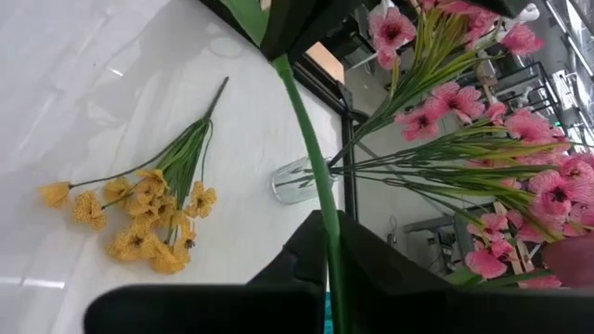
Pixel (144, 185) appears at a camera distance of 267 millimeters.
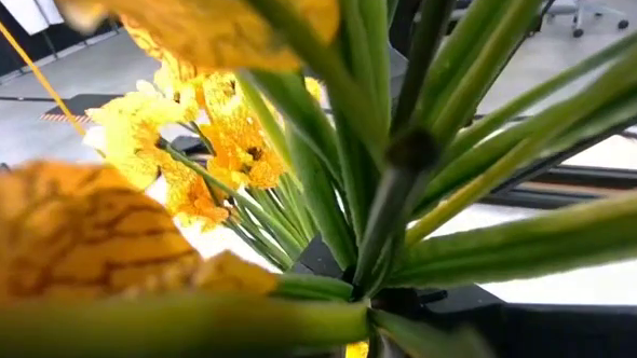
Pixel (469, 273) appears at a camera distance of 73 millimeters.
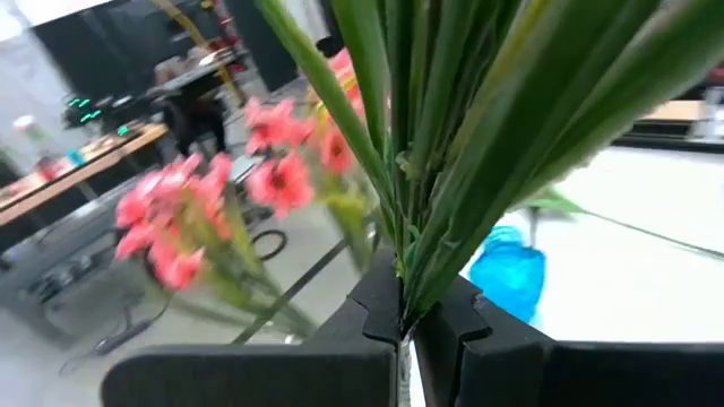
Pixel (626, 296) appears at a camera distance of 442 millimeters.
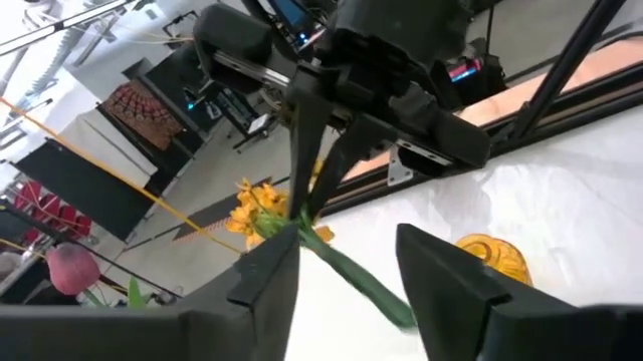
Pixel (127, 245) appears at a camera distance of 4721 millimeters.
